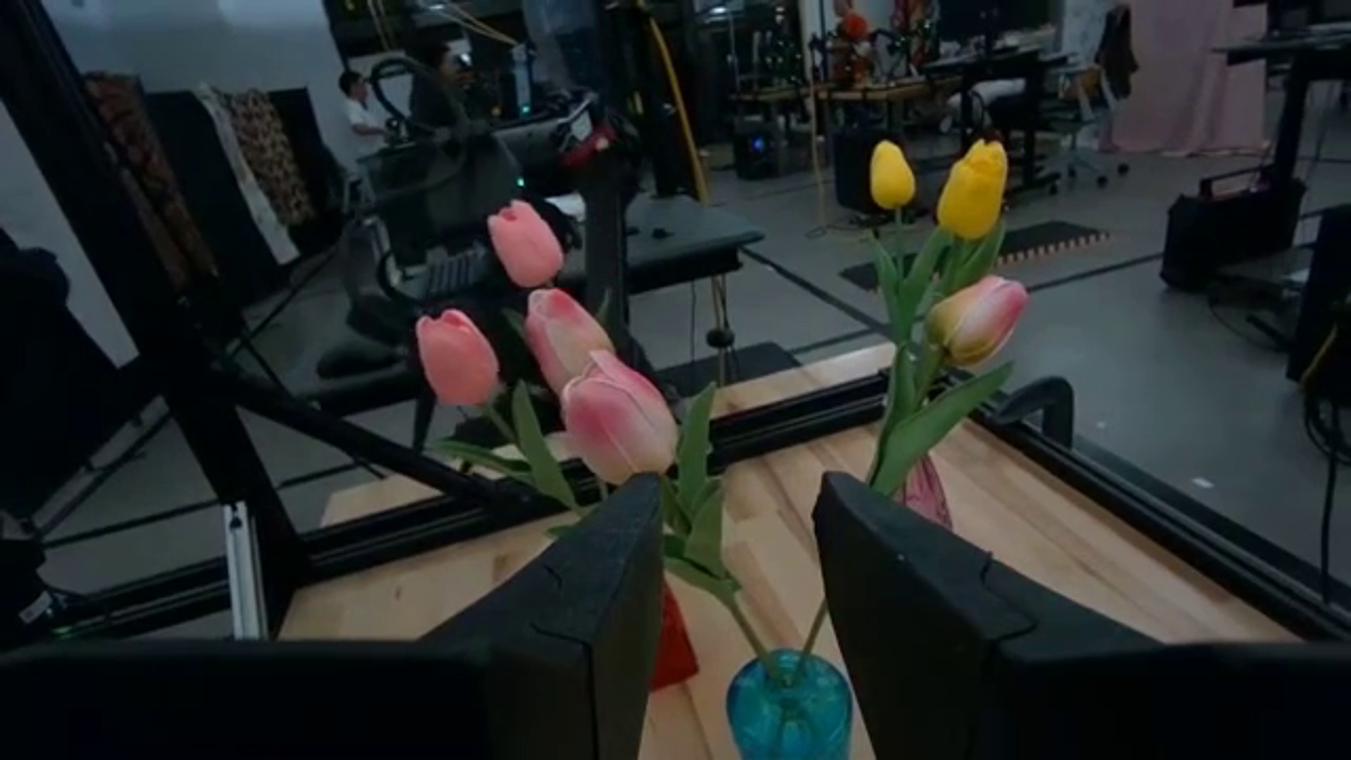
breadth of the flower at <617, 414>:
41 millimeters.
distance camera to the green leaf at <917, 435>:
311 millimeters.
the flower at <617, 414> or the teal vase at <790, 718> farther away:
The teal vase.
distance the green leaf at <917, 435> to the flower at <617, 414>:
164 millimeters.
